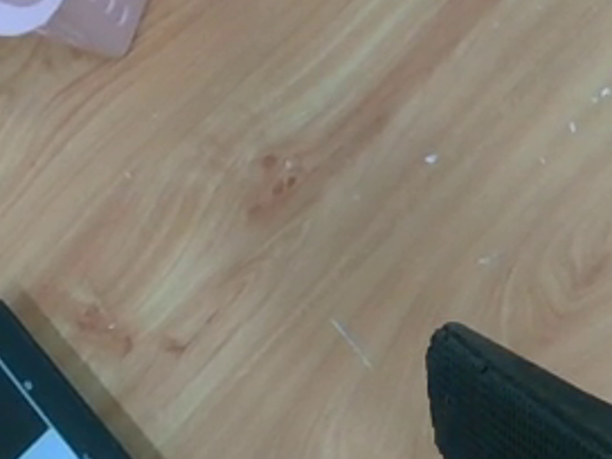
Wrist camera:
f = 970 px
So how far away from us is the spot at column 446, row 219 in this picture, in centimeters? About 35.3 cm
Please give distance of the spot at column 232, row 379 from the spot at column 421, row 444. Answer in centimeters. About 7.0 cm
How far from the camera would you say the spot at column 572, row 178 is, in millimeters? About 347 mm
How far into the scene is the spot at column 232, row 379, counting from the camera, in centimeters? About 36.1 cm
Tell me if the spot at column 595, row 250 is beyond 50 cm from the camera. No
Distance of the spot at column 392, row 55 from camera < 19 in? Yes
